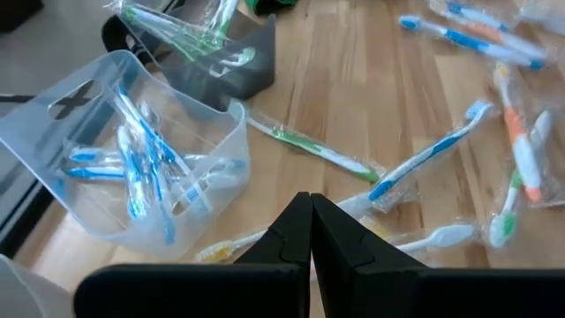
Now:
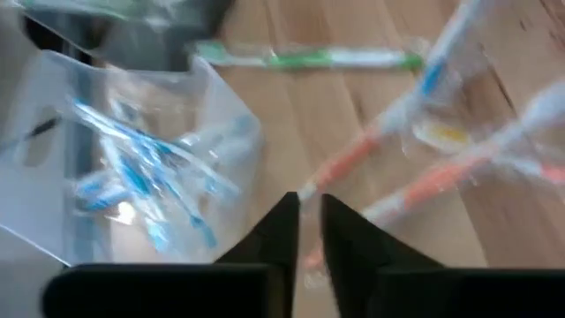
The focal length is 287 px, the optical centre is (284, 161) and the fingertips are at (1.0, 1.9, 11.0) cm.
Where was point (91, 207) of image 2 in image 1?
[73, 171]
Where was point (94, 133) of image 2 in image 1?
[115, 118]
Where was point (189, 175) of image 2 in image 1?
[178, 183]
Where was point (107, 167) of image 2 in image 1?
[112, 147]
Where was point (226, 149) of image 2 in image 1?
[217, 178]
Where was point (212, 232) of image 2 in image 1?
[174, 233]
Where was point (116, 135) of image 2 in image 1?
[135, 127]
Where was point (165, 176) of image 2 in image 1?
[159, 175]
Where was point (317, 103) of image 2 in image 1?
[297, 176]
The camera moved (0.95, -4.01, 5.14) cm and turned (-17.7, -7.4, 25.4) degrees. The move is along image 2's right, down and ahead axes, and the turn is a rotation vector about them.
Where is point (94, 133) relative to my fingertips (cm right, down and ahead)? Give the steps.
Match in image 1: (115, 118)
Lens distortion: small
With the camera's turn undone = (115, 118) rotated by (17.7, 7.4, -25.4) degrees = (132, 101)
Disparity in x = 132 - 94 = 38 px
Pixels from centre = 132 - 284 = -152 px
Depth = (focal length * move right - pixels from centre * move ahead) / disparity = (287 * 0.95 - (-152) * 5.14) / 38 = (272.65 - (-781.28)) / 38 = 1053.93 / 38 = 27.7 cm
Right of the camera ~ -18.6 cm
Down from the camera ~ -2.7 cm
Offset = (right, down, depth) - fingertips = (-18.6, -2.7, 27.7) - (1.0, 1.9, 11.0) = (-19.6, -4.6, 16.7) cm
Is that point where the fingertips would close? no
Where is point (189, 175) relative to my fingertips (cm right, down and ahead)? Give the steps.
Match in image 1: (178, 183)
Lens distortion: small
With the camera's turn undone = (178, 183) rotated by (17.7, 7.4, -25.4) degrees = (217, 131)
Disparity in y = 131 - 175 = -44 px
Pixels from centre = 131 - 161 = -30 px
Depth = (focal length * move down - pixels from centre * move ahead) / disparity = (287 * (-4.01) - (-30) * 5.14) / (-44) = (-1150.87 - (-154.2)) / (-44) = -996.67 / (-44) = 22.7 cm
Right of the camera = (x - centre x) * depth / focal length = (189 - 284) * 22.7 / 287 = -7.5 cm
Down from the camera = (y - centre y) * depth / focal length = (175 - 161) * 22.7 / 287 = 1.1 cm
Offset = (right, down, depth) - fingertips = (-7.5, 1.1, 22.7) - (1.0, 1.9, 11.0) = (-8.5, -0.8, 11.7) cm
Is that point where the fingertips would close? no
